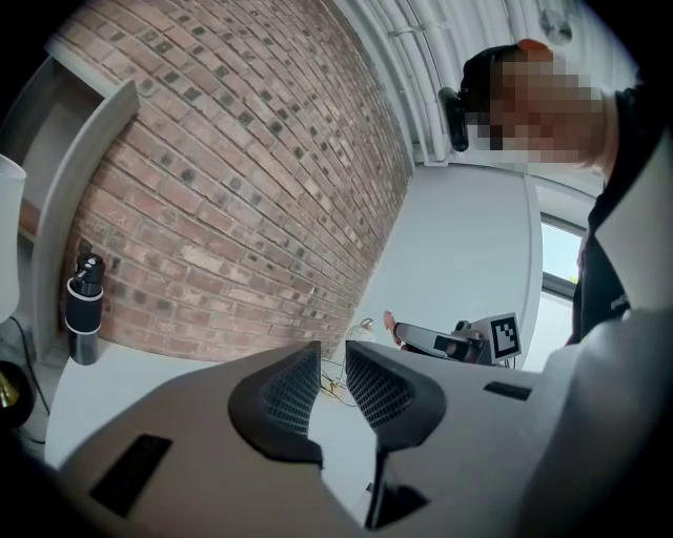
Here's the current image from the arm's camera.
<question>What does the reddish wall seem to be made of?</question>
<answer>Bricks with pale mortar</answer>
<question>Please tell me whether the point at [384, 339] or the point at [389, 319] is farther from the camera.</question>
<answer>The point at [384, 339]</answer>
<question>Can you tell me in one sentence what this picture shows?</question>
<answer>A wide-angle view past a gripper's two dark jaws shows a room with a patterned wall, a white surface, a bottle, and a person with a blurred face on the right beside a device bearing a black-and-white square marker.</answer>
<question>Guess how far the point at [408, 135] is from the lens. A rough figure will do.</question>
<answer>44 in</answer>
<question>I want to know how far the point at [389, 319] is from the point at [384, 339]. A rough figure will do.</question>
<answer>36 in</answer>
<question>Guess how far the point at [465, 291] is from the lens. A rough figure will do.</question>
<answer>35 in</answer>
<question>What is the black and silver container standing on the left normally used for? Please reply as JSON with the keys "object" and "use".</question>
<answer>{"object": "bottle", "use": "holding and carrying drinks"}</answer>
